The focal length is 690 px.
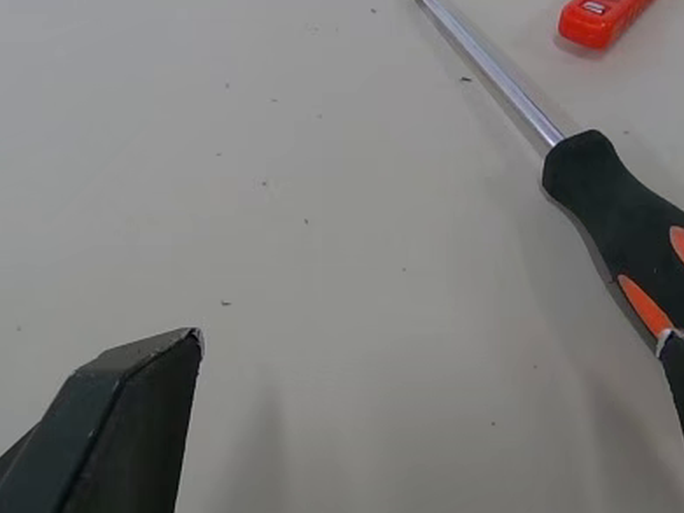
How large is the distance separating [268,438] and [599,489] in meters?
0.070

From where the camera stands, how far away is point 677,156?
18.5cm

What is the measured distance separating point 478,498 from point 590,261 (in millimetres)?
67

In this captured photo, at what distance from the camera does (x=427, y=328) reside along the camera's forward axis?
0.160 meters

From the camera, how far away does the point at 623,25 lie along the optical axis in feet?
0.698

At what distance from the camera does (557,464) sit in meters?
0.138

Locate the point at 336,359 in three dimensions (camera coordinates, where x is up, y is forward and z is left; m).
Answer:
(-0.024, 0.157, 0.001)

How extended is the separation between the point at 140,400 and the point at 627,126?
0.533ft

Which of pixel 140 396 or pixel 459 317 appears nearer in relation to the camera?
pixel 140 396

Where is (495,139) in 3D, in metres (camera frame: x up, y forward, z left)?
(0.033, 0.194, -0.043)

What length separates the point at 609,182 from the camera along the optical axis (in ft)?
0.547

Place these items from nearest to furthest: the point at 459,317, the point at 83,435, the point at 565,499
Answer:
the point at 83,435 → the point at 565,499 → the point at 459,317

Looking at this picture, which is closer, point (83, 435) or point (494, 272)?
point (83, 435)

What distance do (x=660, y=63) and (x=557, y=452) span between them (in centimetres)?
12.9

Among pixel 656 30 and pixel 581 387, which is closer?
pixel 581 387

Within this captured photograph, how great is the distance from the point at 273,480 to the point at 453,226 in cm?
7.8

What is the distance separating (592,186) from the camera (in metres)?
0.169

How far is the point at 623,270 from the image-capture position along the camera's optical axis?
0.153 meters

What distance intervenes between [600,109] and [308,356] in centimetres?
11.1

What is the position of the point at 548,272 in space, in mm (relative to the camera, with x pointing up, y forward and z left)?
(-4, 167, -50)

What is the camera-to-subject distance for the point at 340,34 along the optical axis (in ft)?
0.749

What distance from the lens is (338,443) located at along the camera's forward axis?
0.475ft

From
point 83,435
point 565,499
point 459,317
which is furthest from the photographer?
point 459,317
